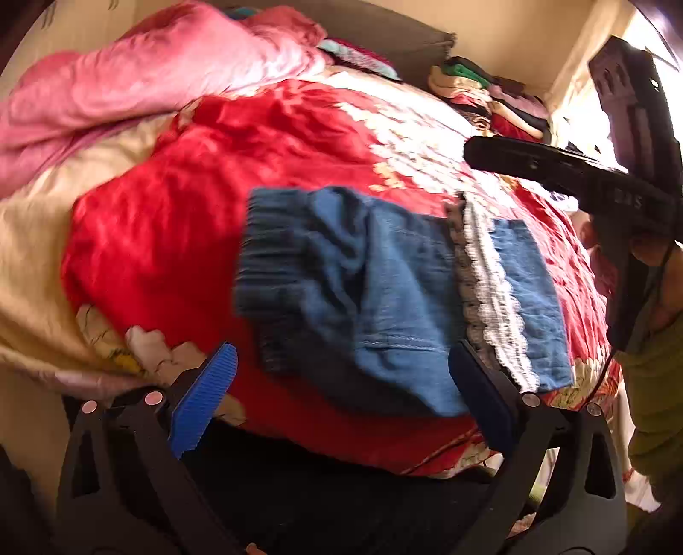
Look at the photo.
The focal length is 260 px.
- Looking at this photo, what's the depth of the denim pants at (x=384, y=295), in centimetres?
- 15.6 centimetres
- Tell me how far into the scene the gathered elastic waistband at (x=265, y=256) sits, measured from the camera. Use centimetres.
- 13.2 centimetres
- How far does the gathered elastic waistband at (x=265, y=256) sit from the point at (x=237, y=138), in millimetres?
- 238 millimetres
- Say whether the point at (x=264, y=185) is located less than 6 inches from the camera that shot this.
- no
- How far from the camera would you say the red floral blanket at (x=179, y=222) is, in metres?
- 0.178 metres
